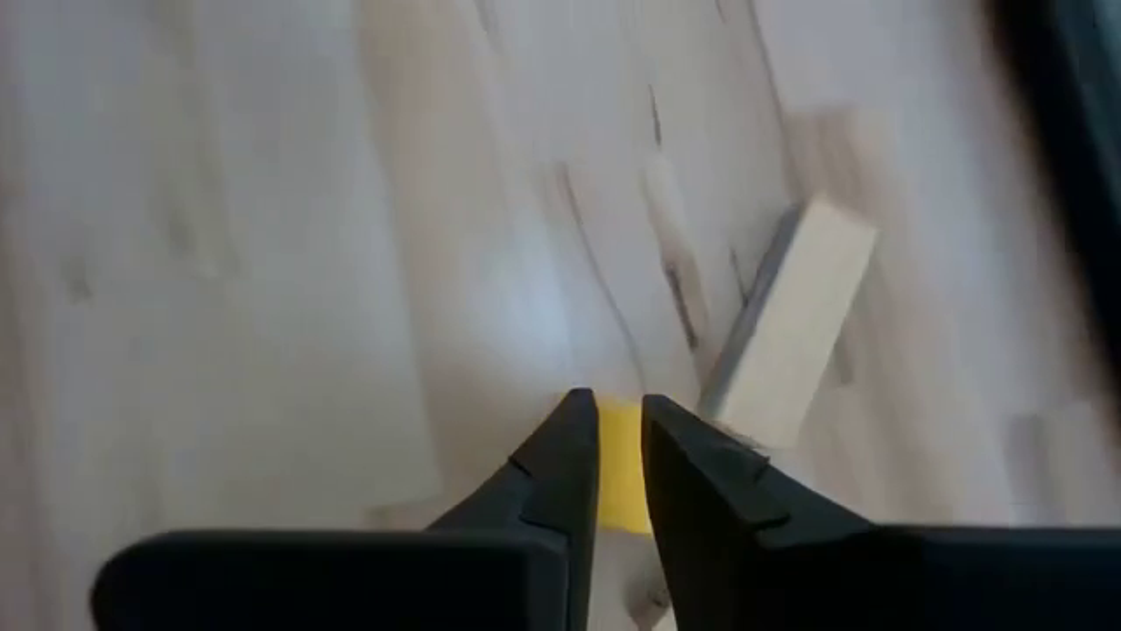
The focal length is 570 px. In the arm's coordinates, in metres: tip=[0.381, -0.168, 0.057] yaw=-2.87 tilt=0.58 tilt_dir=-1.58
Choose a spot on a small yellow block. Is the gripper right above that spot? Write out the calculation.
Small yellow block: pixel (617, 474)
Going straight down, the gripper lands at: (571, 423)
Gap right in the picture ≈ 0.007 m
Gap up in the picture ≈ -0.012 m
Picture right, in the arm's axes = (cos(yaw), sin(yaw)) = (cos(-2.87), sin(-2.87)) = (-0.963, -0.268)
Picture up, in the arm's axes = (-sin(yaw), cos(yaw)) = (0.268, -0.963)
Move = gap right × picture right + gap up × picture up = 0.007 × (-0.963, -0.268) + (-0.012) × (0.268, -0.963) = (-0.010, 0.010) m
Goal = tip + move = (0.381, -0.168) + (-0.010, 0.010) = (0.371, -0.158) m
Length of the move = √((-0.010)² + 0.010²) = 0.014 m
Lined up (within 0.02 m)? 0.014 < 0.02, so yes
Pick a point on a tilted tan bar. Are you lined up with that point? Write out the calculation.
Tilted tan bar: pixel (783, 307)
Going straight down, the gripper lands at: (571, 423)
Gap right in the picture ≈ 0.058 m
Gap up in the picture ≈ 0.032 m
Picture right, in the arm's axes = (cos(yaw), sin(yaw)) = (cos(-2.87), sin(-2.87)) = (-0.963, -0.268)
Picture up, in the arm's axes = (-sin(yaw), cos(yaw)) = (0.268, -0.963)
Move = gap right × picture right + gap up × picture up = 0.058 × (-0.963, -0.268) + 0.032 × (0.268, -0.963) = (-0.047, -0.046) m
Goal = tip + move = (0.381, -0.168) + (-0.047, -0.046) = (0.334, -0.214) m
Length of the move = √((-0.047)² + (-0.046)²) = 0.066 m
Lined up (within 0.02 m)? 0.066 ≥ 0.02, so no
